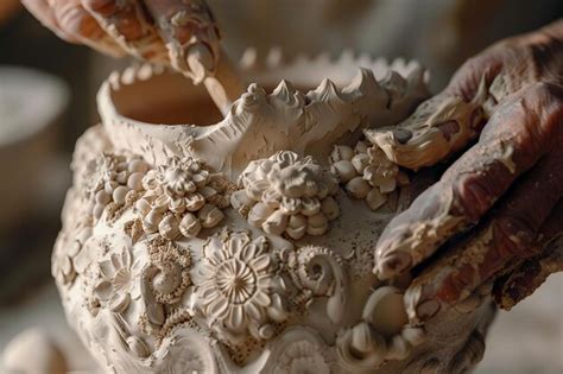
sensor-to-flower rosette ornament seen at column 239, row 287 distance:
55.0 centimeters
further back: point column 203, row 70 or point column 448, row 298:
point column 203, row 70
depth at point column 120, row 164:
60.5 centimeters
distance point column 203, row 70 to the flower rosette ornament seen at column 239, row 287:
12.1 centimeters
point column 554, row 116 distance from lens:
55.1 centimeters
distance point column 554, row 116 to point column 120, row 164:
17.7 centimeters
